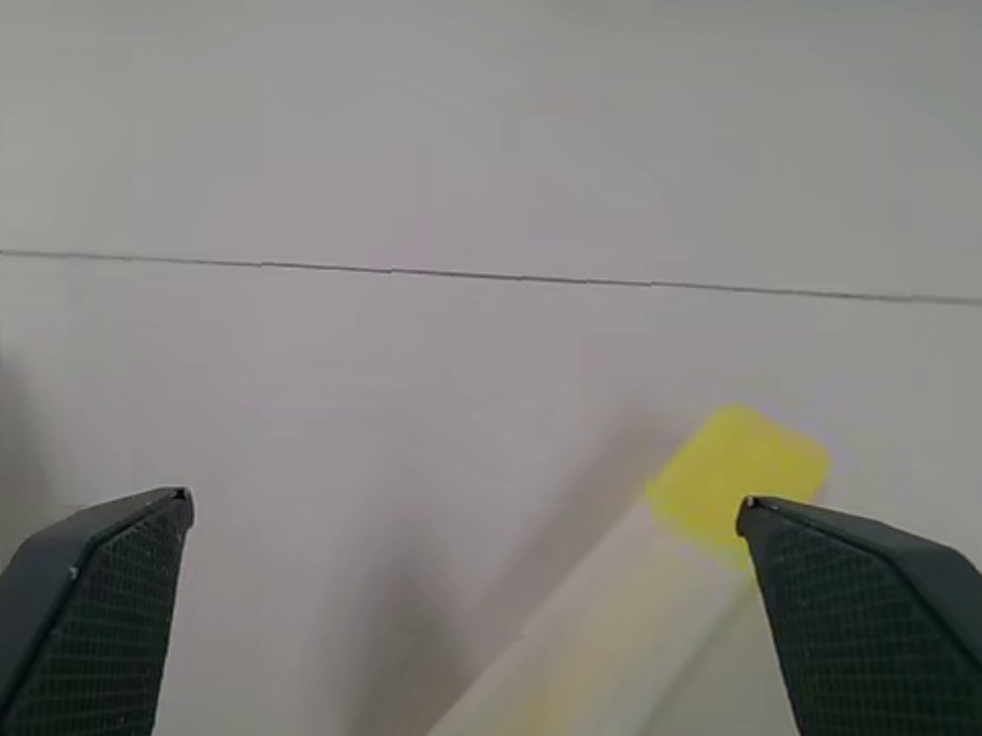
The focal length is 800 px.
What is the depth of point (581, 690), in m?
0.143
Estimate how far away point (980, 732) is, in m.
0.060
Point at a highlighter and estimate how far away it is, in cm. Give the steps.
Location: (595, 666)
Edges: (541, 608), (661, 711)
Apparent span = √((661 - 541)² + (711 - 608)²) = 158 px
Physical span ≈ 2.8 cm
Distance = focal length · physical span / apparent span = 800 · 2.8 / 158 = 14.2 cm
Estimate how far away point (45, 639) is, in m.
0.063
